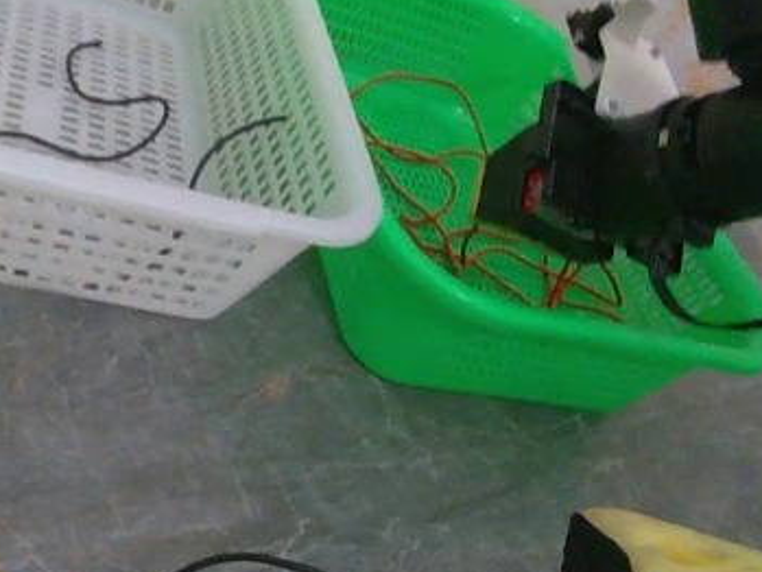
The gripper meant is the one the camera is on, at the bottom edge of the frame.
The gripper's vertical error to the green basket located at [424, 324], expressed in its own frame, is 139 millimeters down.
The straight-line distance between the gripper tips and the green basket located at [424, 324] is 318 millimeters.
